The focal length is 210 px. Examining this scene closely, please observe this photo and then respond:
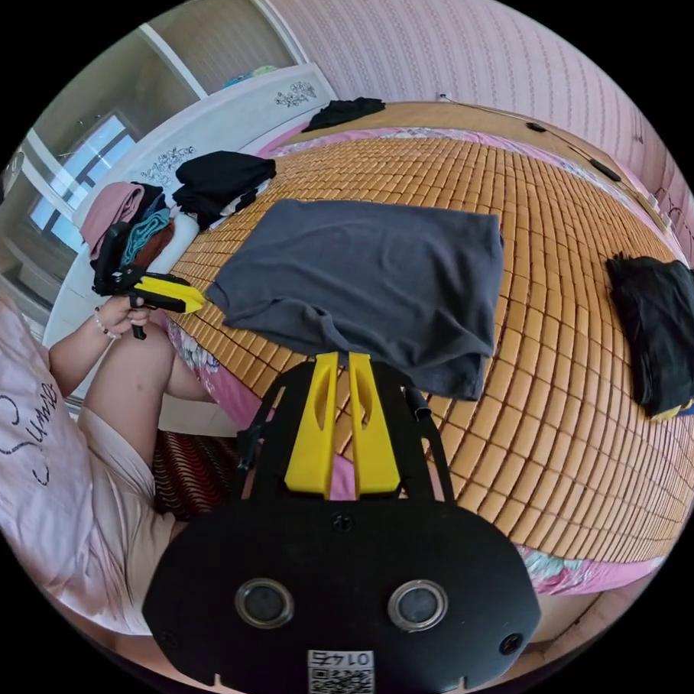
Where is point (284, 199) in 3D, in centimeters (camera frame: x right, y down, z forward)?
(-15.0, -36.4, 44.2)

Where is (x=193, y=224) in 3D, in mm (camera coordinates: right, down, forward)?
(-521, -426, 552)

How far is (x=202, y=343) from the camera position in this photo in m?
0.336

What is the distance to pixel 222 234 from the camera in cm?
49.6

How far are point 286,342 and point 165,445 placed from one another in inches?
16.22

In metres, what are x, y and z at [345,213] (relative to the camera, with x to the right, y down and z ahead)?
(-0.001, -0.246, 0.353)

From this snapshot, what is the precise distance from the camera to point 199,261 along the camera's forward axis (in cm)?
48.6

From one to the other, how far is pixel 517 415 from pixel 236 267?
19.40 inches

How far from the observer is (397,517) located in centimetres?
4.3

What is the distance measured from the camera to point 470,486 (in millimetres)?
152

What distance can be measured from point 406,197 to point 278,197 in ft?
1.157

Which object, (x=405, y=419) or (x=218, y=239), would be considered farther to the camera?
(x=218, y=239)

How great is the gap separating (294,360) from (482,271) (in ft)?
0.819

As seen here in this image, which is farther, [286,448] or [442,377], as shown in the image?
[442,377]

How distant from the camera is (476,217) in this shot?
0.255 metres

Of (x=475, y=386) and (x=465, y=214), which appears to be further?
(x=465, y=214)

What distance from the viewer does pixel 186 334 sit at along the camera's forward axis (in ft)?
1.206

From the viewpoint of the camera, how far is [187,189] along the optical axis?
464 millimetres

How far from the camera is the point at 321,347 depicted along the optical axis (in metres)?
0.252

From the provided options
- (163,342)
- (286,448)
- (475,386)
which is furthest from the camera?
(163,342)

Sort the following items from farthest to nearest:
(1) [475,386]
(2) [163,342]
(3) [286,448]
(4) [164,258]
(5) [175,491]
1. (4) [164,258]
2. (2) [163,342]
3. (5) [175,491]
4. (1) [475,386]
5. (3) [286,448]

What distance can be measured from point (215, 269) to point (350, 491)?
1.660 feet

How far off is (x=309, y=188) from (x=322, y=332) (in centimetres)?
44.0
